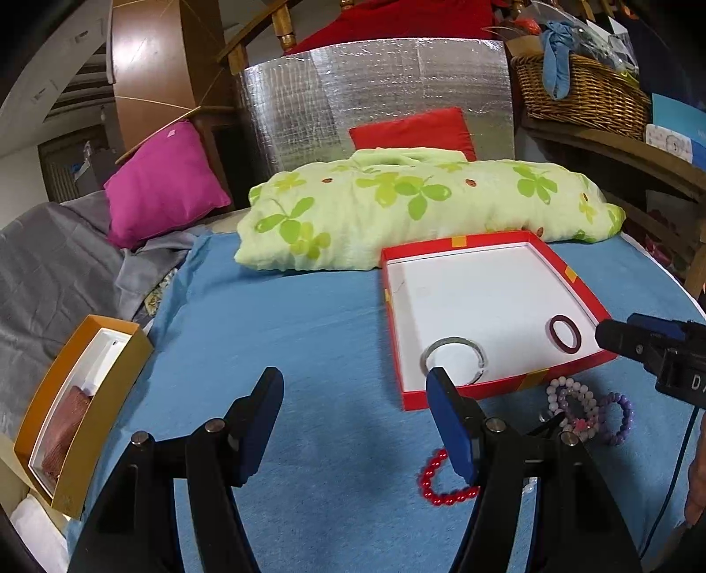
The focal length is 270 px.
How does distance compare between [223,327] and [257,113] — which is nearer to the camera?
[223,327]

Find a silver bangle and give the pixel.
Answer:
(455, 340)

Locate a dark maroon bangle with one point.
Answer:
(566,334)

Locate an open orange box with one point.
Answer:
[75, 397]

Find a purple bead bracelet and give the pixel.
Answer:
(620,417)

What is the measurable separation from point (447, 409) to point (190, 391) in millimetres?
328

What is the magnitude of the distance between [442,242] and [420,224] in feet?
0.155

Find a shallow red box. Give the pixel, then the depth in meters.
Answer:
(507, 386), 0.207 meters

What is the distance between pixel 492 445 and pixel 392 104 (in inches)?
40.57

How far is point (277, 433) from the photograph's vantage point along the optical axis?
23.4 cm

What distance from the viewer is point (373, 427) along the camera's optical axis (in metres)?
0.225

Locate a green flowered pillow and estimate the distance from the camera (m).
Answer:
(397, 212), 0.395 m

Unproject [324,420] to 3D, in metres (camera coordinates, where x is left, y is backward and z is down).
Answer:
(0.027, -0.239, 0.112)

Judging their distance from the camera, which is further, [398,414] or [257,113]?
[257,113]

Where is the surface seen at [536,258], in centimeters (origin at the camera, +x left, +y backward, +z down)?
(-29.7, -36.2, -7.2)

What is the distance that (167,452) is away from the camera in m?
0.061

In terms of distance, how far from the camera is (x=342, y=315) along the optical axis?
358 mm

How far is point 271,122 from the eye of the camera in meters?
0.814

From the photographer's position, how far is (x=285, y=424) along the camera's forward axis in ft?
0.792

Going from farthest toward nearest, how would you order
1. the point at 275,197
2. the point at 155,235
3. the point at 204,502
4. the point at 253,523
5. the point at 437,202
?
1. the point at 155,235
2. the point at 275,197
3. the point at 437,202
4. the point at 253,523
5. the point at 204,502

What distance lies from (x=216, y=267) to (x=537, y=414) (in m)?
0.584

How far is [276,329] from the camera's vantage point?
36.3 cm

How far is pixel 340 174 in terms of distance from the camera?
474mm
